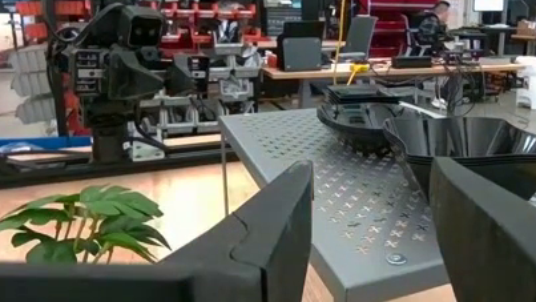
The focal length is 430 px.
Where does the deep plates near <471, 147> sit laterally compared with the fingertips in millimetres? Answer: right by 88 mm
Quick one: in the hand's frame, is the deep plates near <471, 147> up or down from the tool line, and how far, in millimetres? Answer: down by 77 mm
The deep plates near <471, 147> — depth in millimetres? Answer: about 297 mm
